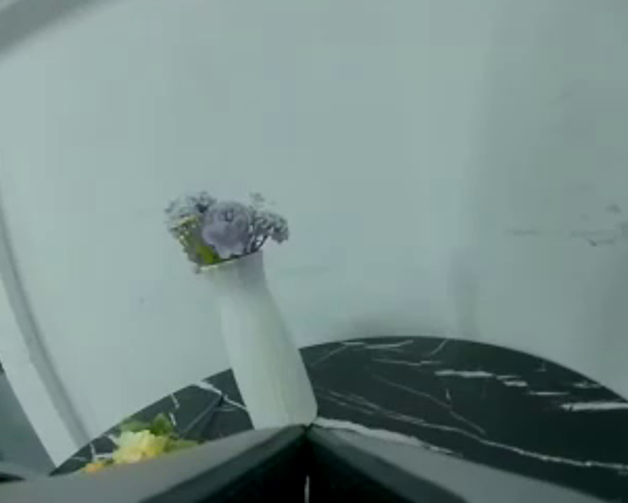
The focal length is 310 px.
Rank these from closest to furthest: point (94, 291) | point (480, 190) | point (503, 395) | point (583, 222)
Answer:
point (583, 222) < point (503, 395) < point (480, 190) < point (94, 291)

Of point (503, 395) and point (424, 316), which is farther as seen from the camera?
point (424, 316)

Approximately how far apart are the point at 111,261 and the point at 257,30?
57.0 centimetres

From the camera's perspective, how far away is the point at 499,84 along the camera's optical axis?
344 millimetres

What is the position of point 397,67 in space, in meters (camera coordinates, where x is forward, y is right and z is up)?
(0.578, 0.164, 0.369)

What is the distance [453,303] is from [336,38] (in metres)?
0.62

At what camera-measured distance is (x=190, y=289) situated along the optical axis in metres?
0.62

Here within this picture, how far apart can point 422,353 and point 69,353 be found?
2.479 ft

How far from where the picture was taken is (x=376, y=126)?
0.63 metres

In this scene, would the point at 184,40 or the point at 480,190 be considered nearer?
the point at 480,190

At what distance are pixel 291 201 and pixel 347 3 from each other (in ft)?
1.52

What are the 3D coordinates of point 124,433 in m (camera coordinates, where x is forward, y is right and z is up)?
(0.298, -0.222, -0.206)

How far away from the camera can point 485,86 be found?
37.2 cm

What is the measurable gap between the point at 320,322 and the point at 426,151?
0.41 meters

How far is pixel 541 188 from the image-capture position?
0.33 m

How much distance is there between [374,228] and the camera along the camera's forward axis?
0.65 metres

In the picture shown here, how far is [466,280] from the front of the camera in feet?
1.84

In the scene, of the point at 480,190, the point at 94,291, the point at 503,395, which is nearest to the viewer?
the point at 503,395

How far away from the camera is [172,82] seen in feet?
1.91

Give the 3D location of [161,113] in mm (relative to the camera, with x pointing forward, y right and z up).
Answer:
(584, -307, 283)

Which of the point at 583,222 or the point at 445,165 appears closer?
the point at 583,222

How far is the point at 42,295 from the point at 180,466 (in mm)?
773

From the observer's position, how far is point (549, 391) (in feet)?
0.98
